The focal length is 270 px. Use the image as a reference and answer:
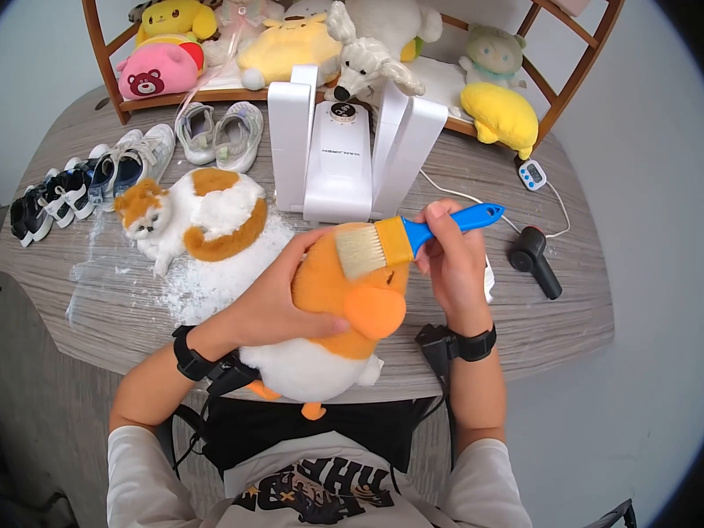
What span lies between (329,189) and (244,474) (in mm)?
451

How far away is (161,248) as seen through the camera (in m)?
0.311

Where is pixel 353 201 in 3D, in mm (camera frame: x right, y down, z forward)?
(2, -83, 352)

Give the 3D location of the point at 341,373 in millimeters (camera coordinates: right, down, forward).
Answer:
(-9, 109, 253)

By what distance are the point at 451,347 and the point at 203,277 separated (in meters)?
0.334

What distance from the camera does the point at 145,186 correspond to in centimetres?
24.7

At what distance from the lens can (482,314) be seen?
25.9cm

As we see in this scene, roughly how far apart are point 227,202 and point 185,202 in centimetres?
6.5

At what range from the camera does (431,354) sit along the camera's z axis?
29.0 centimetres

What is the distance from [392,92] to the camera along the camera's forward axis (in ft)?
0.981

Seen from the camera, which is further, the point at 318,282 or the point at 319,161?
the point at 319,161

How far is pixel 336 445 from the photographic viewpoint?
1.108ft

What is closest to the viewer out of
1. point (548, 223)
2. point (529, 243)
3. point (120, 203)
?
point (120, 203)

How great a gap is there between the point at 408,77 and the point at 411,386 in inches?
15.23

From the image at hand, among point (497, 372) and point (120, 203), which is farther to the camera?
point (497, 372)

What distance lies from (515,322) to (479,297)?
0.774 feet

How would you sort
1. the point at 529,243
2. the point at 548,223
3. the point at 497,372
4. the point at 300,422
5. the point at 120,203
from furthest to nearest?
the point at 548,223
the point at 529,243
the point at 300,422
the point at 497,372
the point at 120,203

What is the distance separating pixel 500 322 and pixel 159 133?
68.3cm

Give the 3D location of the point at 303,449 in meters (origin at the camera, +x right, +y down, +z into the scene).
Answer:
(-0.066, 0.271, 0.323)

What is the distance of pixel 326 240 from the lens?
255mm

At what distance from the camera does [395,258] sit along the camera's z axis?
9.39 inches

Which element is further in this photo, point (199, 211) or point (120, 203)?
point (199, 211)

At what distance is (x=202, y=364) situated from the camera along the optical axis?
0.232m
